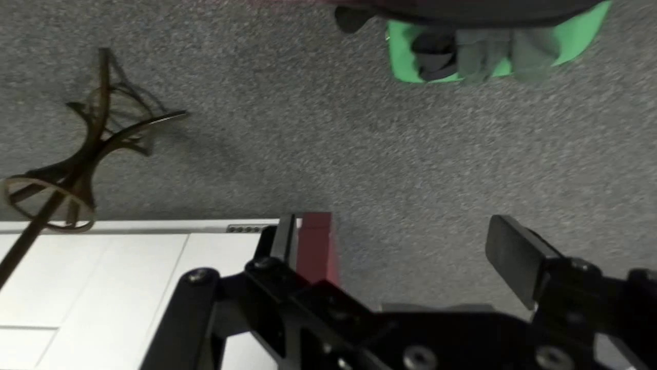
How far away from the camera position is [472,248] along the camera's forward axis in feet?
6.927

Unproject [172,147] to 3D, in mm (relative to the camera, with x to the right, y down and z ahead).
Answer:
(-723, -177, 1689)

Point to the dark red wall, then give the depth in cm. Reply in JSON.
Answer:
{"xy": [314, 243], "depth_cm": 184.6}

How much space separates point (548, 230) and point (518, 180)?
1.627ft

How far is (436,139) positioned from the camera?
5.052ft

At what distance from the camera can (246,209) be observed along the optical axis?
6.553 feet

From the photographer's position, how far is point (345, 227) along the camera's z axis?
80.91 inches

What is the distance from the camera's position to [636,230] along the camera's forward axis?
1891 mm

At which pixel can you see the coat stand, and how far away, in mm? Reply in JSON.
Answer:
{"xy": [93, 146], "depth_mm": 1318}

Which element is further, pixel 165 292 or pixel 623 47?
pixel 165 292

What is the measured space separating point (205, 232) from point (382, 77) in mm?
1316

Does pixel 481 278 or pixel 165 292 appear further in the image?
pixel 481 278

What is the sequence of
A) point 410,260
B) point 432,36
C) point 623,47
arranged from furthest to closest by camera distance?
point 410,260, point 623,47, point 432,36

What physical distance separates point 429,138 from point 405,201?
428 millimetres

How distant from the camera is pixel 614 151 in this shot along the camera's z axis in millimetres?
1526

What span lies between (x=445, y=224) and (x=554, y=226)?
57.8 cm

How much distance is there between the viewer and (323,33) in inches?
48.80

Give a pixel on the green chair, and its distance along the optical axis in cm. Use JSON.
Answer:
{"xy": [403, 53], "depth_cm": 78.9}

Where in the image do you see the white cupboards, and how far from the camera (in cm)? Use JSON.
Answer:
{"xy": [103, 278], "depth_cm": 181.1}

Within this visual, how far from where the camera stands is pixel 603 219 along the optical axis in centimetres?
184.7

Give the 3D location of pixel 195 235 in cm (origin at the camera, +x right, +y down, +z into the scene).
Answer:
(-71.5, 28.2, 196.5)

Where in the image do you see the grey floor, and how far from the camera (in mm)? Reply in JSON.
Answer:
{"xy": [400, 169], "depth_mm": 1689}
